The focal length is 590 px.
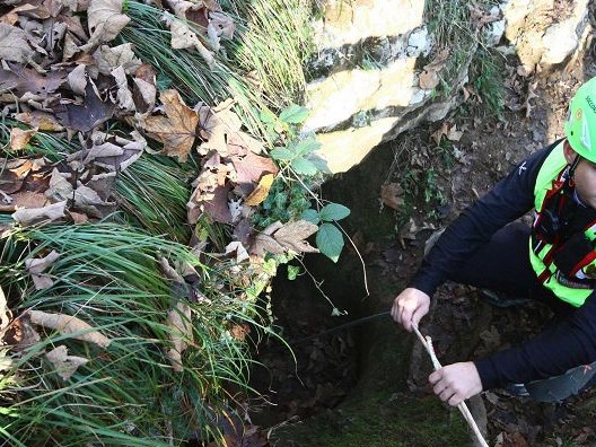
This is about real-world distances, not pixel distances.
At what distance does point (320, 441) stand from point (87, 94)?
2.30 metres

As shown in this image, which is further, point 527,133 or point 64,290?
point 527,133

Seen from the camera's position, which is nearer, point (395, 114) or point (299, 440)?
point (299, 440)

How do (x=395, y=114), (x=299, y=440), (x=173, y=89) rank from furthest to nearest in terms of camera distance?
(x=395, y=114), (x=299, y=440), (x=173, y=89)

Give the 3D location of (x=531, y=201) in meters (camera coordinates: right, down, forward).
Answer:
(1.41, -0.13, 3.51)

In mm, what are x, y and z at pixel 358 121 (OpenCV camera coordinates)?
(418, -704, 4053)

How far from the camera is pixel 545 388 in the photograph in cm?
375

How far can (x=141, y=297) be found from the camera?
7.54ft

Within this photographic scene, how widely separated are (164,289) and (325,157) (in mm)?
1787

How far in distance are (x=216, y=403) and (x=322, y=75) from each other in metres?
2.18

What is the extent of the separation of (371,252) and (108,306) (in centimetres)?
296

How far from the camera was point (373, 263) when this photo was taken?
4834 mm

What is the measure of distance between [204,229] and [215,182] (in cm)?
23

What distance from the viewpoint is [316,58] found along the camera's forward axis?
12.2 feet

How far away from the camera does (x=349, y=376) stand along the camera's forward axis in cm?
478

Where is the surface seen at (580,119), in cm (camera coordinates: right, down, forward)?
(131, -48, 269)

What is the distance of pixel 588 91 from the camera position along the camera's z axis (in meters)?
2.67

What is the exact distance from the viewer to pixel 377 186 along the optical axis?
488cm

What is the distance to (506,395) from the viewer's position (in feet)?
13.3

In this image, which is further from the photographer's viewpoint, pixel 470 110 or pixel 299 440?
pixel 470 110

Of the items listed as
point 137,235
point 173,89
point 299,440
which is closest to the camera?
point 137,235

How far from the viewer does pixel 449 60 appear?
14.7 ft

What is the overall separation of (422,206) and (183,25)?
2.67 m
